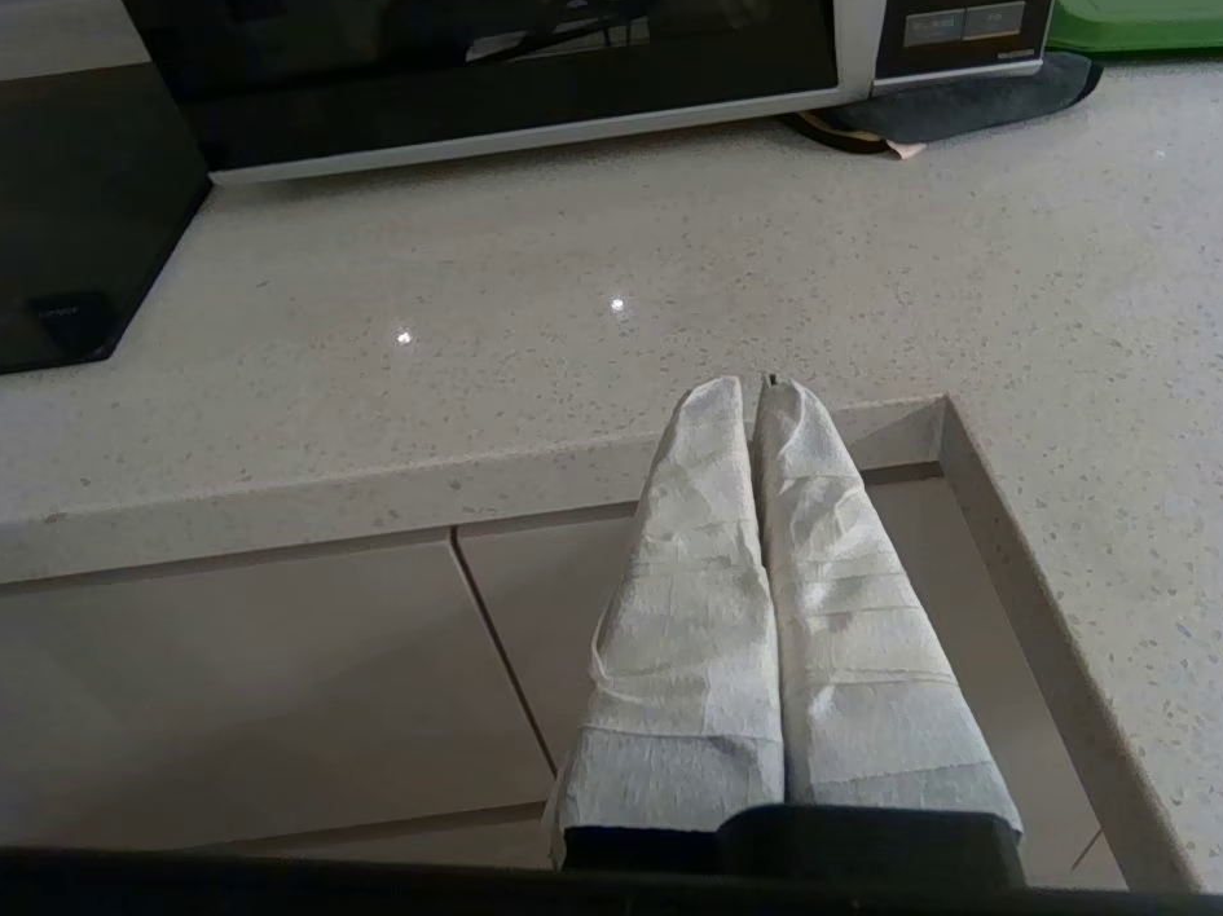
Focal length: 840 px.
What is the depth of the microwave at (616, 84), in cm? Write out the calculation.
True span: about 41.3 cm
Endpoints: (166, 84), (928, 84)
Span in the image = 928 - 166 = 762 px
Depth = focal length * true span / span in the image = 840 * 41.3 / 762 = 45.5 cm
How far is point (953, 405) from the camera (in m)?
0.329
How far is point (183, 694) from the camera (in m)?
0.398
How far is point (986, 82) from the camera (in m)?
0.481
